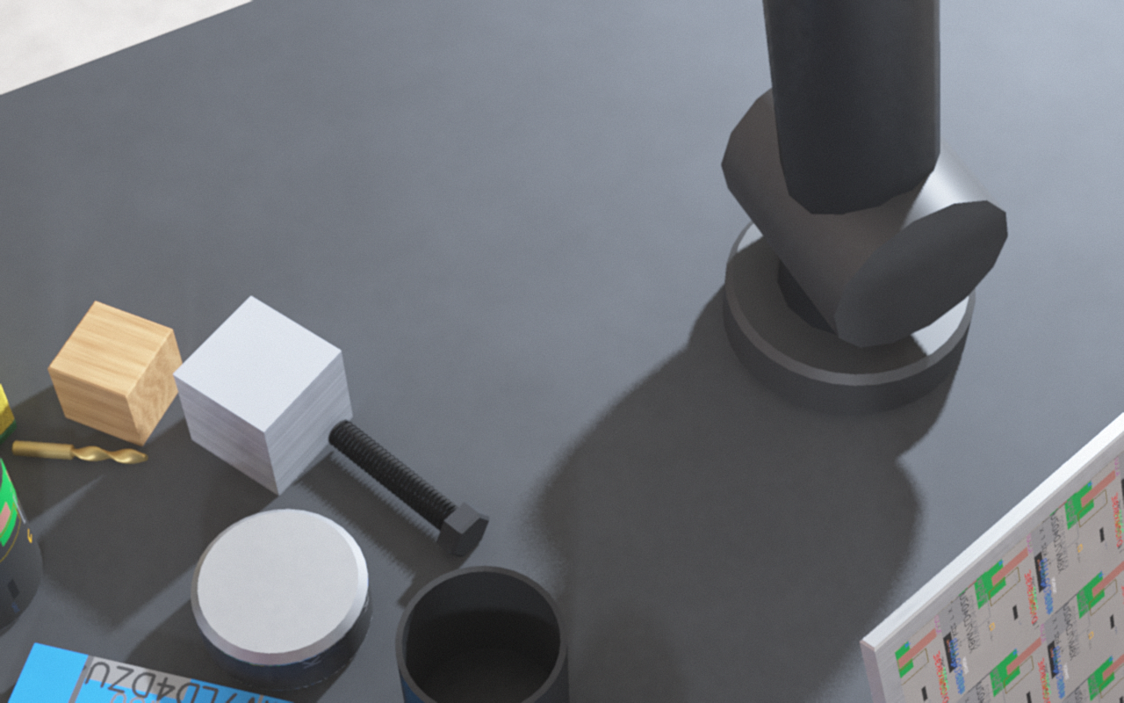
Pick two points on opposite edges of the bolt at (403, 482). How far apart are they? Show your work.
True size ~ 9.8 cm
Edges: (333, 426), (478, 542)
Size in the image = sqrt((478 - 333)**2 + (542 - 426)**2) = 186 px
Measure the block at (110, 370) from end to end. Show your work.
True size ~ 6.5 cm
Edges: (60, 351), (175, 395)
Size in the image = sqrt((175 - 60)**2 + (395 - 351)**2) = 123 px
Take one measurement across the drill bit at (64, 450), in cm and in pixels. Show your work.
True size ~ 7.0 cm
Edges: (12, 447), (147, 457)
Size in the image = sqrt((147 - 12)**2 + (457 - 447)**2) = 135 px
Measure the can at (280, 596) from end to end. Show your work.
True size ~ 8.7 cm
Edges: (264, 513), (299, 687)
Size in the image = sqrt((299 - 264)**2 + (687 - 513)**2) = 177 px
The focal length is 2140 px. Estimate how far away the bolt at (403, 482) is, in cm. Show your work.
Distance = focal length * true size / size in the image = 2140 * 9.8 / 186 = 112.8 cm
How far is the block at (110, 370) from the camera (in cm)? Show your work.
Distance = focal length * true size / size in the image = 2140 * 6.5 / 123 = 113.1 cm
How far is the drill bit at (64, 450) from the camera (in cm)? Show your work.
Distance = focal length * true size / size in the image = 2140 * 7.0 / 135 = 111.0 cm
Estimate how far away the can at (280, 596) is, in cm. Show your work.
Distance = focal length * true size / size in the image = 2140 * 8.7 / 177 = 105.2 cm
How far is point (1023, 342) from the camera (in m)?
1.141
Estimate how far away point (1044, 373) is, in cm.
112.9
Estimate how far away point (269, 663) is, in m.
1.004
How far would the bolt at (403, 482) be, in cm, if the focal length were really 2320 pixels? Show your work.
Distance = focal length * true size / size in the image = 2320 * 9.8 / 186 = 122.2 cm
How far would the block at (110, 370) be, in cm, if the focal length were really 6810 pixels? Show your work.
Distance = focal length * true size / size in the image = 6810 * 6.5 / 123 = 359.9 cm
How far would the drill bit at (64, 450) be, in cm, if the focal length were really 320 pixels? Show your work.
Distance = focal length * true size / size in the image = 320 * 7.0 / 135 = 16.6 cm
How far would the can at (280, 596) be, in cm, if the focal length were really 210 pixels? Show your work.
Distance = focal length * true size / size in the image = 210 * 8.7 / 177 = 10.3 cm
